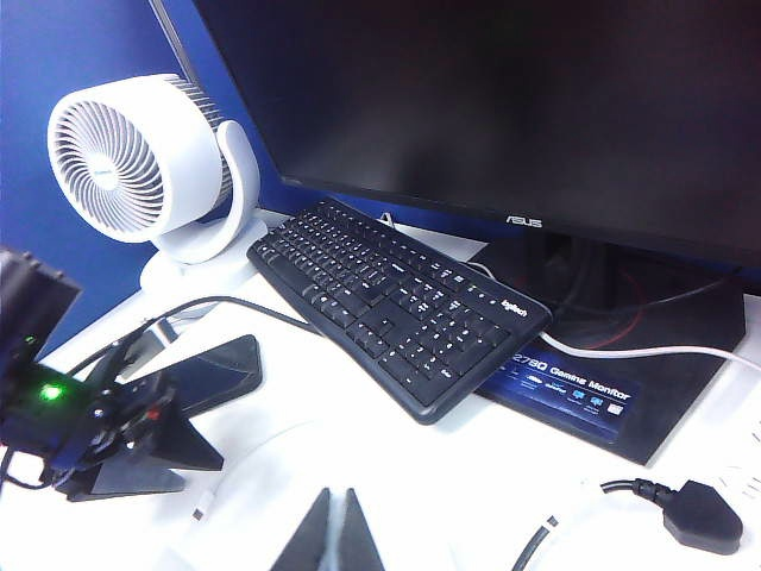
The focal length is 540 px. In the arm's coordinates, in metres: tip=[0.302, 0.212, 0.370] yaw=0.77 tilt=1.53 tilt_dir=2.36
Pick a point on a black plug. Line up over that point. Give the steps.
Black plug: pixel (700, 514)
Where the gripper would land: below the image
Gap right in the image ≈ 0.125 m
Gap up in the image ≈ 0.128 m
Image right, in the arm's axes = (cos(yaw), sin(yaw)) = (cos(0.77), sin(0.77)) = (0.718, 0.696)
Image up, in the arm's axes = (-sin(yaw), cos(yaw)) = (-0.696, 0.718)
Move = gap right × image right + gap up × image up = 0.125 × (0.718, 0.696) + 0.128 × (-0.696, 0.718) = (0.001, 0.179) m
Goal = tip + move = (0.302, 0.212) + (0.001, 0.179) = (0.303, 0.391) m
Length of the move = √(0.001² + 0.179²) = 0.179 m
Already lined up (within 0.02 m)? 0.179 ≥ 0.02, so no
